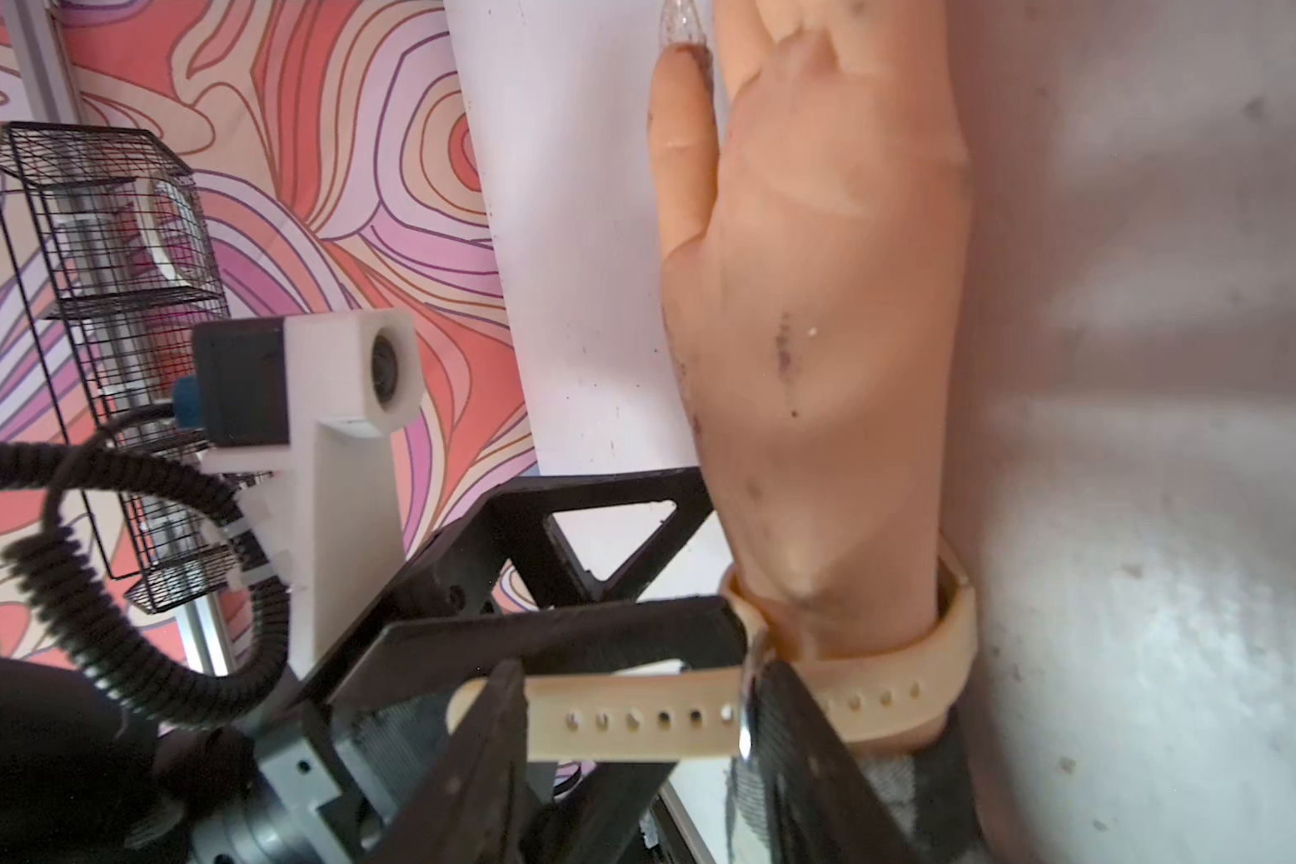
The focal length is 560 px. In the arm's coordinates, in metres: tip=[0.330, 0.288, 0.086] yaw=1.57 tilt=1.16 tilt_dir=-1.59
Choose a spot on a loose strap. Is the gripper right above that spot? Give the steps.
Loose strap: at (622, 716)
Where the gripper would land: (833, 618)
Offset right in the image ≈ -0.006 m
Offset up in the image ≈ -0.012 m
Image right, in the arm's axes = (cos(yaw), sin(yaw)) = (cos(1.57), sin(1.57)) = (0.001, 1.000)
Image up, in the arm's axes = (-sin(yaw), cos(yaw)) = (-1.000, 0.001)
Move = offset right × image right + offset up × image up = -0.006 × (0.001, 1.000) + (-0.012) × (-1.000, 0.001) = (0.012, -0.006) m
Goal = tip + move = (0.330, 0.288) + (0.012, -0.006) = (0.342, 0.282) m
Length of the move = √(0.012² + (-0.006)²) = 0.013 m
Lined up (within 0.02 m)? 0.013 < 0.02, so yes
